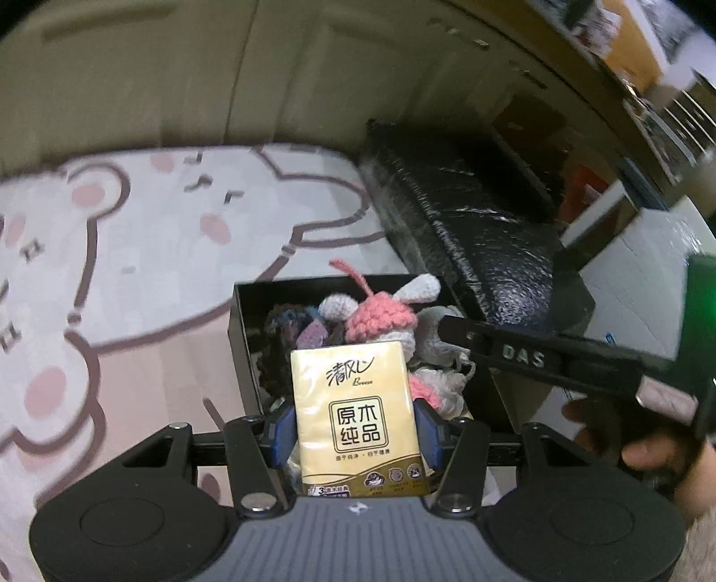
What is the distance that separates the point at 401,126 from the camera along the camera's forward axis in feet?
1.35

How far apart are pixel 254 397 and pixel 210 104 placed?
36.5cm

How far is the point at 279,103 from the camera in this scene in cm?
35.7

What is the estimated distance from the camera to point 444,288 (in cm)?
30.7

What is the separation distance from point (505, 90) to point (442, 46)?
0.16 m

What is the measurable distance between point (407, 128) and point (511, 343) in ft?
1.30

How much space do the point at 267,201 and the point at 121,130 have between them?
0.757 feet

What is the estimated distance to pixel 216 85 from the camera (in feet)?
0.97

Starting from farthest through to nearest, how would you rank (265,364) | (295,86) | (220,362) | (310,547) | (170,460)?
(295,86) → (220,362) → (265,364) → (170,460) → (310,547)

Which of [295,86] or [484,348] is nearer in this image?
[484,348]

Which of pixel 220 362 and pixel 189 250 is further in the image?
pixel 189 250

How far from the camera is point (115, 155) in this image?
294mm

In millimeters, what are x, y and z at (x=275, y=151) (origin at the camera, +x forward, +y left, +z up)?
(395, 111, 235)

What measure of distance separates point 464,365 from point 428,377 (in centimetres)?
4.6

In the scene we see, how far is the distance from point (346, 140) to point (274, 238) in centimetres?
23.1

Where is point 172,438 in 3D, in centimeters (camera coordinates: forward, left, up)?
(8.2, 5.4, -3.2)

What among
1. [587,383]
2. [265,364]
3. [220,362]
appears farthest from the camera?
[220,362]

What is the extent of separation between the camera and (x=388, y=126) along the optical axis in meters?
0.40

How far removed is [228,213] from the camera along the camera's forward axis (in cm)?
32.7

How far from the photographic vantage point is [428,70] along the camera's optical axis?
36.3 centimetres

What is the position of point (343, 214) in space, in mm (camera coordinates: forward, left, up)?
(396, 18, 139)

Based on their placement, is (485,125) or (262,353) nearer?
(262,353)

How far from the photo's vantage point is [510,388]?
565 mm
